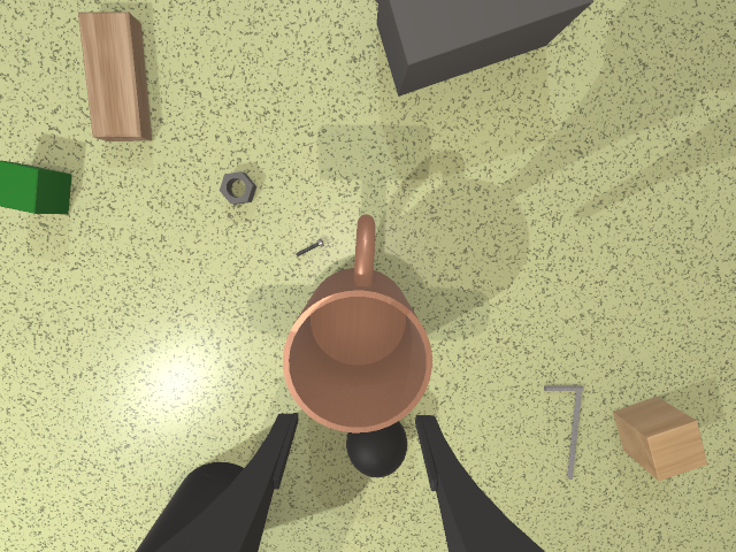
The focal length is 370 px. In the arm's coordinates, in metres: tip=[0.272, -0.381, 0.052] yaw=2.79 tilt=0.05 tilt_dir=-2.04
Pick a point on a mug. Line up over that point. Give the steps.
Mug: at (358, 347)
Spot straight below the gripper: (357, 330)
Gap right in the image ≈ 0.000 m
Gap up in the image ≈ -0.013 m
Image right, in the arm's axes = (cos(yaw), sin(yaw)) = (cos(2.79), sin(2.79)) = (-0.939, 0.344)
Image up, in the arm's axes = (-sin(yaw), cos(yaw)) = (-0.344, -0.939)
Move = gap right × image right + gap up × image up = 0.000 × (-0.939, 0.344) + (-0.013) × (-0.344, -0.939) = (0.004, 0.012) m
New position = tip + move = (0.272, -0.381) + (0.004, 0.012) = (0.276, -0.369) m
Distance to move = √(0.004² + 0.012²) = 0.013 m
Lined up before the move (within 0.02 m)? 0.013 < 0.02, so yes
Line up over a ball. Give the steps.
Ball: at (377, 450)
Spot straight below the gripper: (357, 330)
Gap right in the image ≈ 0.015 m
Gap up in the image ≈ -0.067 m
Image right, in the arm's axes = (cos(yaw), sin(yaw)) = (cos(2.79), sin(2.79)) = (-0.939, 0.344)
Image up, in the arm's axes = (-sin(yaw), cos(yaw)) = (-0.344, -0.939)
Move = gap right × image right + gap up × image up = 0.015 × (-0.939, 0.344) + (-0.067) × (-0.344, -0.939) = (0.009, 0.068) m
New position = tip + move = (0.272, -0.381) + (0.009, 0.068) = (0.281, -0.313) m
Distance to move = √(0.009² + 0.068²) = 0.069 m
Lined up before the move (within 0.02 m)? 0.069 ≥ 0.02, so no
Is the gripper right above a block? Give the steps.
Block: at (465, 35)
Spot straight below the gripper: (357, 330)
Gap right in the image ≈ 0.052 m
Gap up in the image ≈ 0.176 m
Image right, in the arm's axes = (cos(yaw), sin(yaw)) = (cos(2.79), sin(2.79)) = (-0.939, 0.344)
Image up, in the arm's axes = (-sin(yaw), cos(yaw)) = (-0.344, -0.939)
Move = gap right × image right + gap up × image up = 0.052 × (-0.939, 0.344) + 0.176 × (-0.344, -0.939) = (-0.109, -0.147) m
New position = tip + move = (0.272, -0.381) + (-0.109, -0.147) = (0.163, -0.528) m
Distance to move = √((-0.109)² + (-0.147)²) = 0.183 m
Lined up (within 0.02 m)? 0.183 ≥ 0.02, so no
